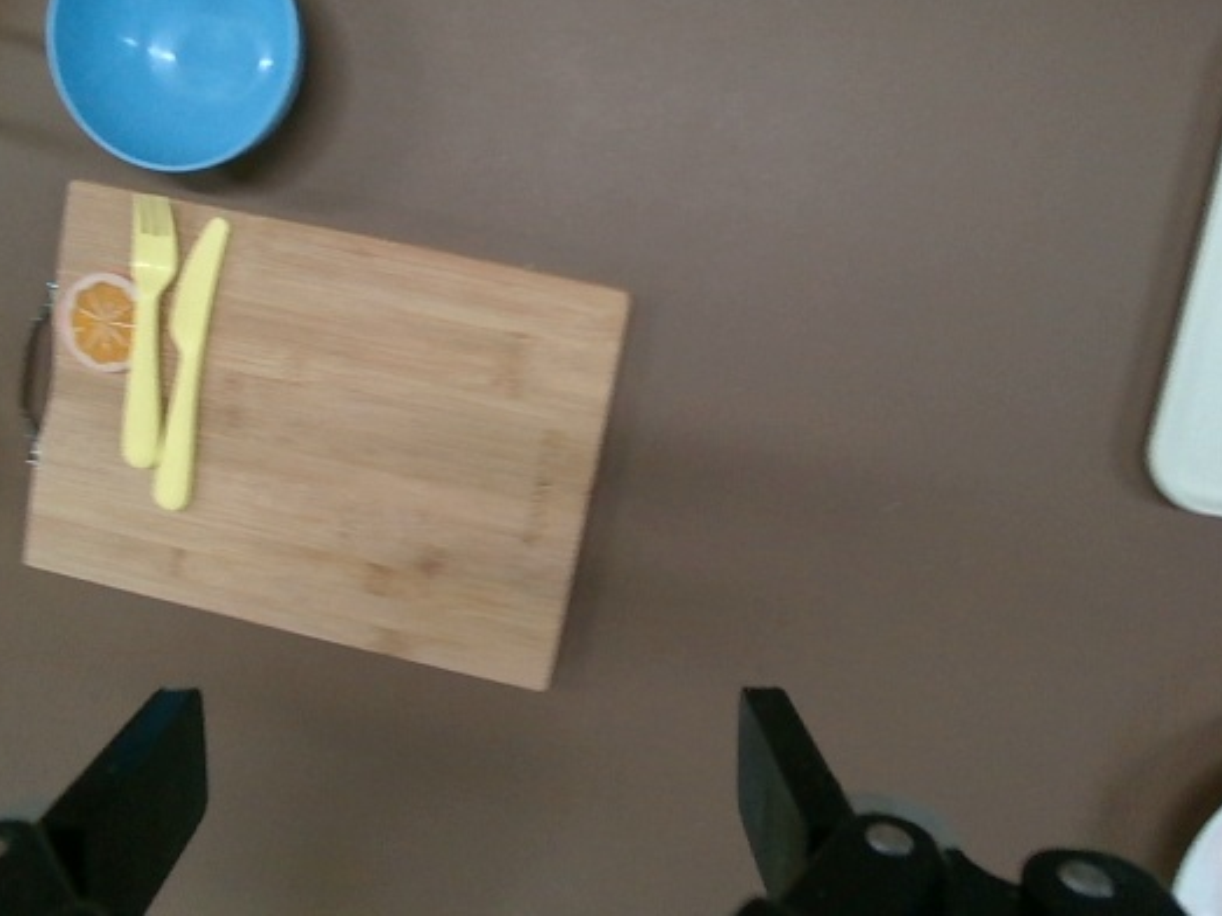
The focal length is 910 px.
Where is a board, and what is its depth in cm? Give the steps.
Location: (384, 470)
Endpoints: (47, 376), (589, 493)
Apparent size = √((589 − 47)² + (493 − 376)²) = 554 px
Physical size ≈ 33.0 cm
Depth = focal length × physical size ÷ apparent size = 910 × 33.0 ÷ 554 = 54.2 cm
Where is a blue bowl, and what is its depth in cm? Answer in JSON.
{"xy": [171, 33], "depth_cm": 50.8}
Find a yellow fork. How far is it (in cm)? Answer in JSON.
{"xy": [148, 328], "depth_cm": 52.3}
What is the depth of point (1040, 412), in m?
0.497
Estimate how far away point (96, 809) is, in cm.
11.5
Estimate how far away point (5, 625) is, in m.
0.576
